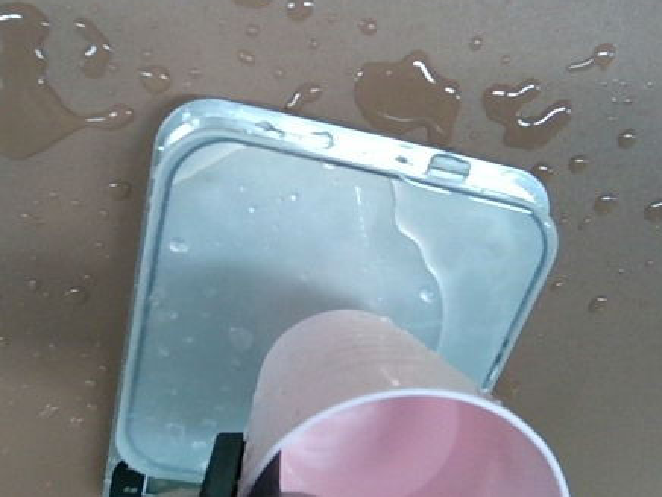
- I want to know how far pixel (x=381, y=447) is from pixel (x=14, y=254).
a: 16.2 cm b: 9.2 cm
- a
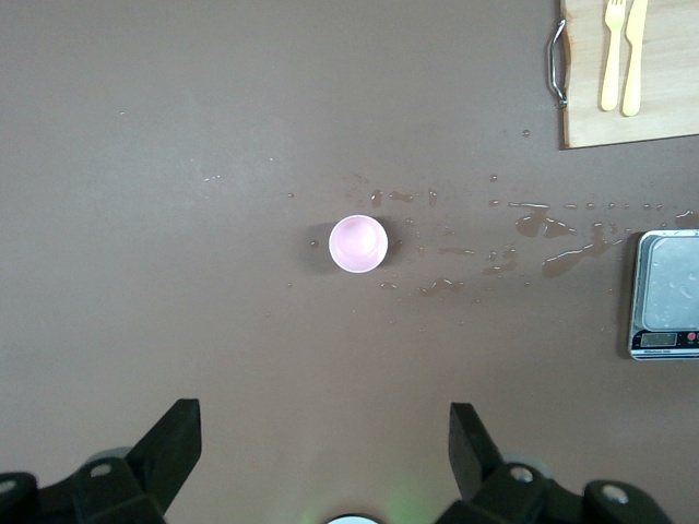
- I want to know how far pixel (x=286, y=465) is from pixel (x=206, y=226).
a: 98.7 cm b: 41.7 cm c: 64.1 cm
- b
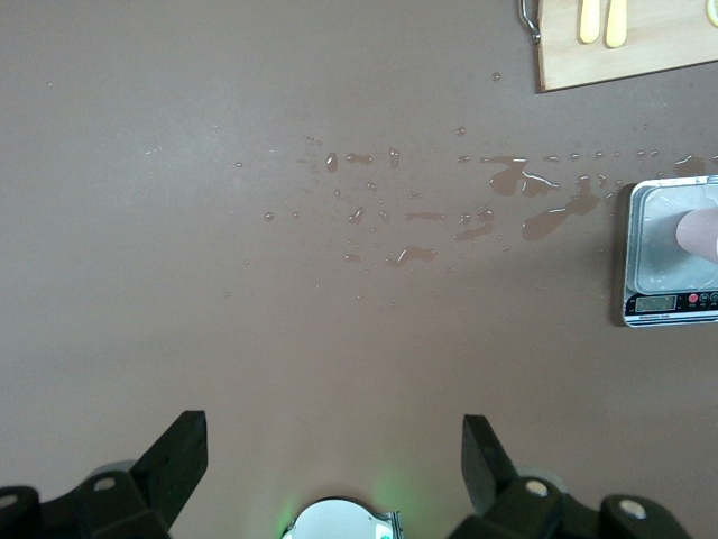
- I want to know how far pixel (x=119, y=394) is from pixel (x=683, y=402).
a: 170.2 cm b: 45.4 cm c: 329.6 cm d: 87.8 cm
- d
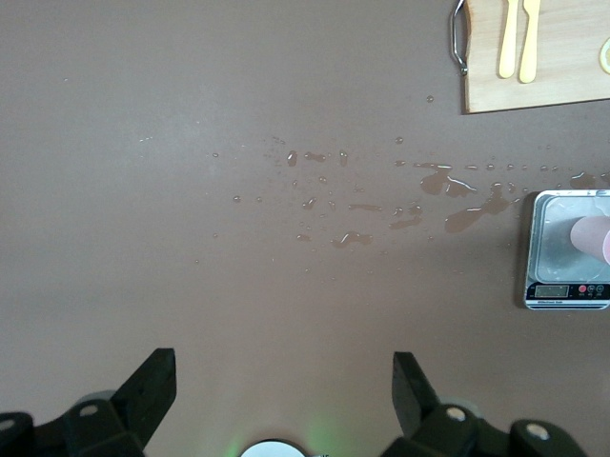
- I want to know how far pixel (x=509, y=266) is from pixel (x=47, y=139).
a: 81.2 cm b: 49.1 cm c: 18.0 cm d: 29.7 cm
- a
